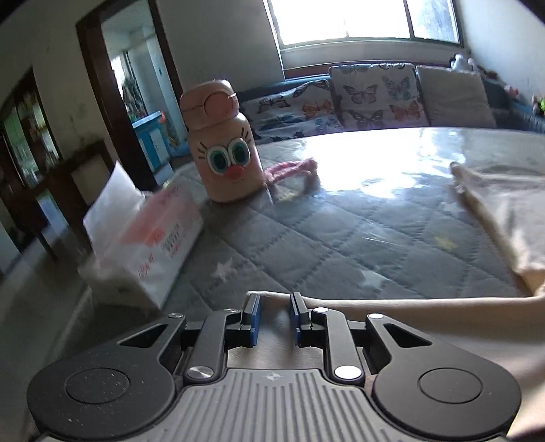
Next, the distance between the tissue box at (149, 245) and the pink strap at (292, 169). I need it in centimeters. Use a full sentence.

distance from the tissue box at (149, 245) to the pink strap at (292, 169) is roughly 20.1 cm

What's the camera depth reading for pixel (210, 63) in centimeters? Use a full sentence.

Measured from the camera, pixel (210, 63) is 152.9 cm away.

For this photo, is pixel (92, 103) or pixel (93, 286) closer to the camera? Use a full sentence.

When pixel (92, 103) and pixel (93, 286) are compared by distance to the camera, the closer is pixel (93, 286).

Depth to the tissue box at (149, 245), please. I need it in centimeters. Use a full sentence.

Looking through the camera, the tissue box at (149, 245) is about 19.9 cm away.

Give me the range from the camera to the pink strap at (292, 169). I need it in centimeters. Use a full sentence.

Relative to the camera, the pink strap at (292, 169) sits at a depth of 31.9 cm.

Length of the straight line joining pixel (210, 63) and pixel (93, 133) in centimeters? Use a full sentence.

The segment joining pixel (210, 63) and pixel (93, 133) has a length of 136.5 cm.

What is the depth value of pixel (271, 240) in centimeters? Use a full sentence.

The depth at pixel (271, 240) is 23.8 cm.

Give me the range from the camera to pixel (93, 133). I need it in centimeters. Use a full sentence.

The z-distance from the camera to pixel (93, 133) is 185.1 cm.

